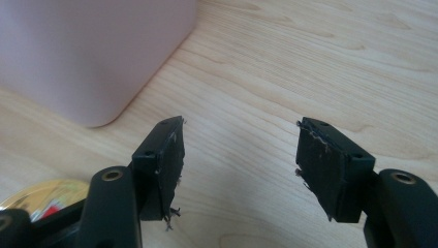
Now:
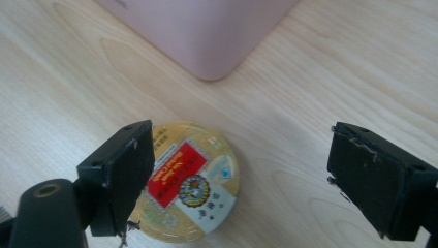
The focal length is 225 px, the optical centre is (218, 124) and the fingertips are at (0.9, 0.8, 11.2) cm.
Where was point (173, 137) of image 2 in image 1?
[36, 202]
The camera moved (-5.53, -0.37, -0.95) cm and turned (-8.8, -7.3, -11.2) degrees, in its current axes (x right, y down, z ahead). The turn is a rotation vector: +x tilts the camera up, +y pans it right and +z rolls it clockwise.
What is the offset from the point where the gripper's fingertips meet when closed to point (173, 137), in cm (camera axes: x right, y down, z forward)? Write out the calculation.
Same point in image 1: (36, 202)
Lens distortion: small
Corrected for the turn = (36, 202) rotated by (8.8, 7.3, 11.2) degrees = (76, 131)
Parallax in x = 76 − 173 = -97 px
Pixels from centre = 76 − 218 = -142 px
Depth = (focal length × move right − pixels from centre × move ahead) / parallax = (225 × (-5.53) − (-142) × (-0.95)) / (-97) = (-1244.25 − 134.9) / (-97) = -1379.15 / (-97) = 14.2 cm
Right of the camera = (x − centre x) × depth / focal length = (173 − 218) × 14.2 / 225 = -2.8 cm
Down from the camera = (y − centre y) × depth / focal length = (137 − 124) × 14.2 / 225 = 0.8 cm
Offset = (right, down, depth) − fingertips = (-2.8, 0.8, 14.2) − (0.9, 0.8, 11.2) = (-3.7, 0.0, 3.0) cm
Would the fingertips close on that exact spot? no
